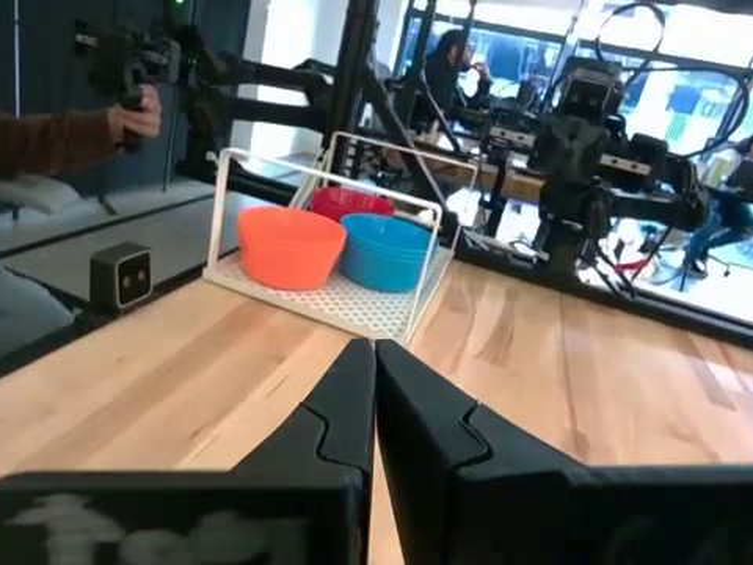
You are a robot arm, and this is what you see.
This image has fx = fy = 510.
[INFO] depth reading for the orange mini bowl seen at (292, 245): 0.525 m
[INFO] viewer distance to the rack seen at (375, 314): 0.532 m
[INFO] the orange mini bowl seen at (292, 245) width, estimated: 0.109 m
